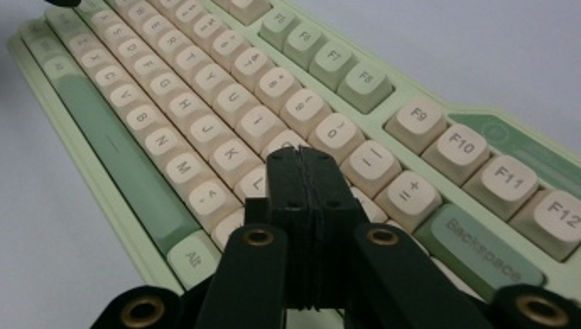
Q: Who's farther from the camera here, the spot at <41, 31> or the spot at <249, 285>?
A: spot at <41, 31>
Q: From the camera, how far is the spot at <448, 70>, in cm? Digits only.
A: 20.8
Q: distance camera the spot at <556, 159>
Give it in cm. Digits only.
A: 14.2
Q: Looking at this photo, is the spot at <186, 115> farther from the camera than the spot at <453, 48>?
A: No
